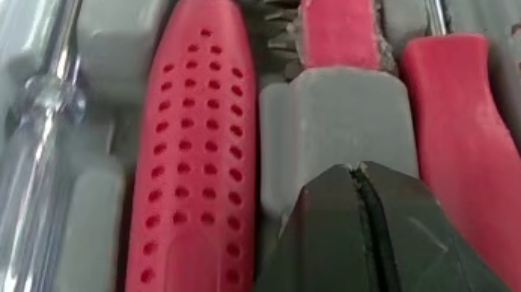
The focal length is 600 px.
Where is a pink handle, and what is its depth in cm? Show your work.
Pixel: (193, 226)
Edge pixels: (131, 237), (252, 253)
Span in the image = sqrt((252 - 131)^2 + (253 - 237)^2) = 122 px
True span: about 2.0 cm
Distance = focal length * true span / span in the image = 600 * 2.0 / 122 = 9.8 cm
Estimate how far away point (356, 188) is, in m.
0.088
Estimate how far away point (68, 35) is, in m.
0.119
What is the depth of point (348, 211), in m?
0.077
